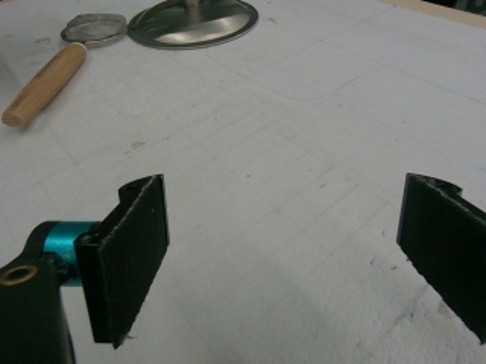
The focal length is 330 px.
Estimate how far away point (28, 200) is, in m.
0.199
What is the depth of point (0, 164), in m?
0.223
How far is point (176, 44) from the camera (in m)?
0.333
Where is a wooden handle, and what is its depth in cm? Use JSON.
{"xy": [46, 84], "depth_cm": 26.5}
